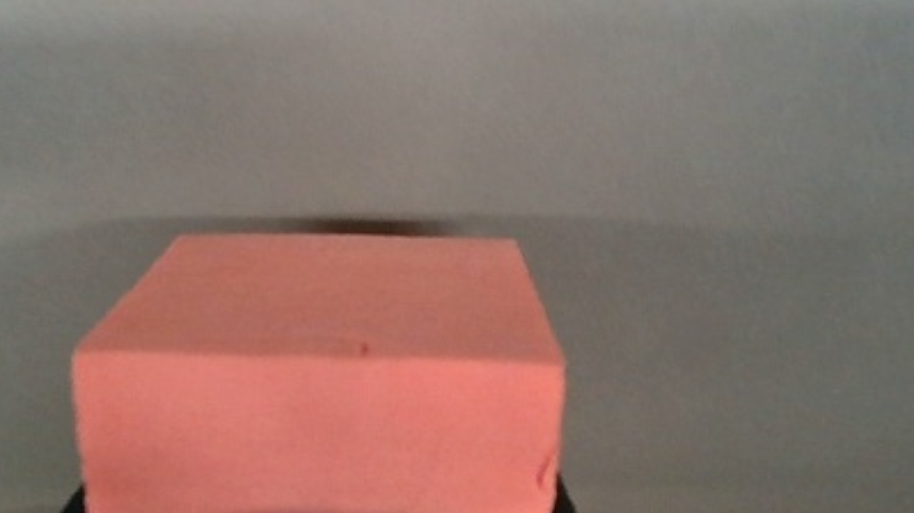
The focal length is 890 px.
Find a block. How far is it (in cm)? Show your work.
Pixel: (319, 415)
Opposite edges: (83, 466), (555, 466)
Apparent size = 555 - 83 = 472 px
Physical size: about 6.0 cm
Depth = focal length * physical size / apparent size = 890 * 6.0 / 472 = 11.3 cm
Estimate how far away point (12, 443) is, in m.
0.21
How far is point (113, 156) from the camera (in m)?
0.19
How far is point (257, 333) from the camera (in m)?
0.12
